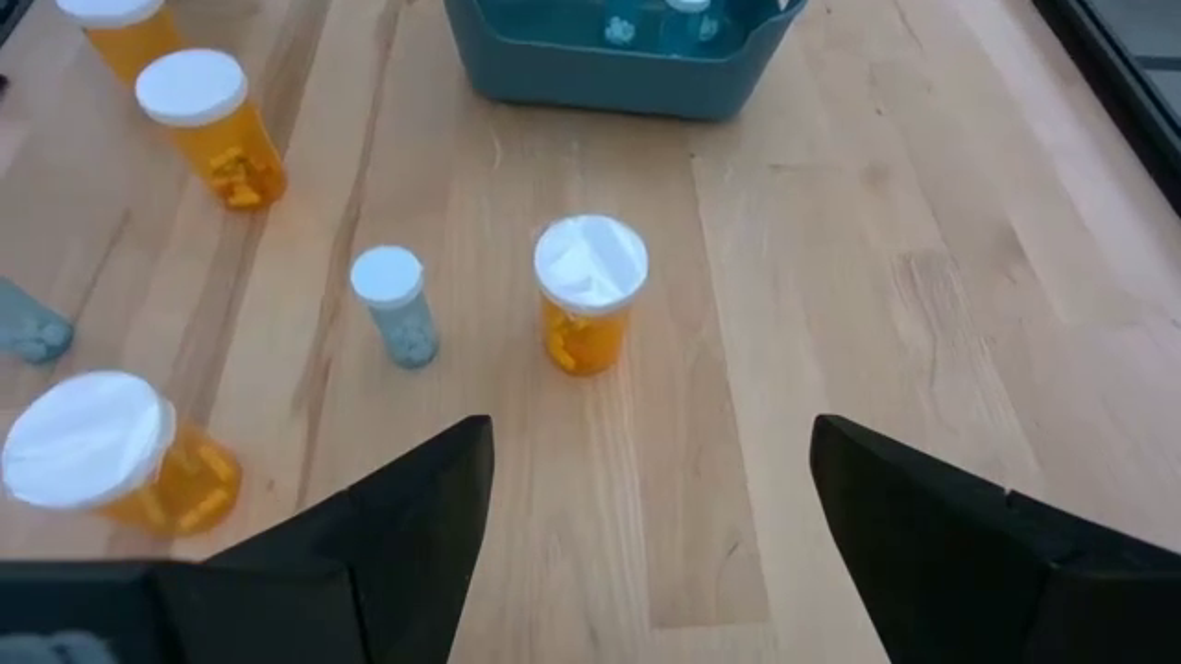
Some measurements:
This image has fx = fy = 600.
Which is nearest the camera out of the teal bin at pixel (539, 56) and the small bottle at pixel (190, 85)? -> small bottle
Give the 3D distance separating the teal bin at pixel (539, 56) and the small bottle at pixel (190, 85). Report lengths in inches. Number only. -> 7
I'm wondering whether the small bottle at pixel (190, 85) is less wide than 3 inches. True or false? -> true
